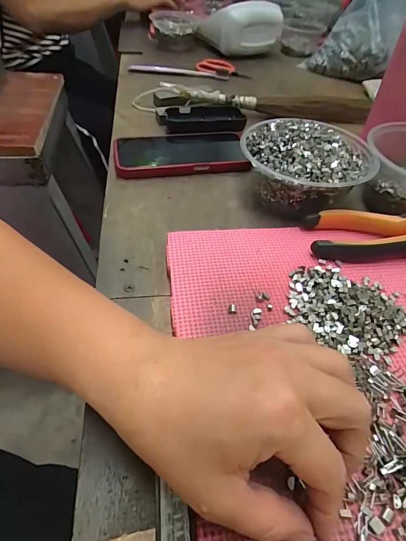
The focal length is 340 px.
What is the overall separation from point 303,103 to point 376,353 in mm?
431

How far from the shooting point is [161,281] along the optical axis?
11.61 inches

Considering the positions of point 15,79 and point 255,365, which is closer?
point 255,365

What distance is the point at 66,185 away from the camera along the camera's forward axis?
0.85 m

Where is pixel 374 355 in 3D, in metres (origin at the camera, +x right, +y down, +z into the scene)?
(0.121, 0.060, 0.242)

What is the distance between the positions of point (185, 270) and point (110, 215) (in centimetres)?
11.5

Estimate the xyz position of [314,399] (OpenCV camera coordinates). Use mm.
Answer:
(50, 58, 155)

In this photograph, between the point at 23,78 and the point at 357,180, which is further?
the point at 23,78

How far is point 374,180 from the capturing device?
1.216ft

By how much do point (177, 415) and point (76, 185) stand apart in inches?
31.93

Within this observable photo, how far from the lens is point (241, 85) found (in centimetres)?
66.5

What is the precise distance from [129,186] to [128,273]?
132mm

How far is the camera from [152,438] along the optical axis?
15.0cm

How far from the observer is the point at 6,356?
22.5 cm

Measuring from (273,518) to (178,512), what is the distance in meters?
0.05

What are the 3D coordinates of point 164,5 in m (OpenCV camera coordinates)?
(-0.097, -0.658, 0.854)

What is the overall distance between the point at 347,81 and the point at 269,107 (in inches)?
10.90

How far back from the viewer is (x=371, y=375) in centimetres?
22.8

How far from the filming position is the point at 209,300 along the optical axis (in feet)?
0.88

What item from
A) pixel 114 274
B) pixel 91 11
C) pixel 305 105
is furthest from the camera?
pixel 91 11

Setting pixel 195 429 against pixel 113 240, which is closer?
pixel 195 429

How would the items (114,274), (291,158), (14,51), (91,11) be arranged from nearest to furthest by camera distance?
1. (114,274)
2. (291,158)
3. (91,11)
4. (14,51)

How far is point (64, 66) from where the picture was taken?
0.90 metres
